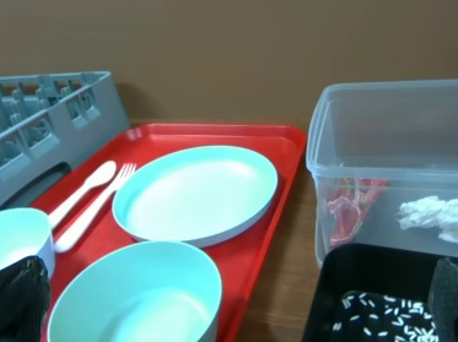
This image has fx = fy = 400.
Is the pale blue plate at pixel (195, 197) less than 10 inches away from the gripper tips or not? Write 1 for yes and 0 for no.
0
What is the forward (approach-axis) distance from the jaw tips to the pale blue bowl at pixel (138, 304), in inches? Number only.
6.5
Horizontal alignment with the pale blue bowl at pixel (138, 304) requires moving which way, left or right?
left
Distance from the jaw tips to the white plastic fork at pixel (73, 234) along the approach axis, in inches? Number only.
10.4
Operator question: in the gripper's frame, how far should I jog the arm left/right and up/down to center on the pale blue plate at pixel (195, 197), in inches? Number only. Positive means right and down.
(-2.0, 7.3)
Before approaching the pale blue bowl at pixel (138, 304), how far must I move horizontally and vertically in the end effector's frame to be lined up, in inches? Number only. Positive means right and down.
(-3.3, 7.6)
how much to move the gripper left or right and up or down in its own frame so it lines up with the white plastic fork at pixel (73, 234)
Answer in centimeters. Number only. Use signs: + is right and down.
(-17.8, 20.3)
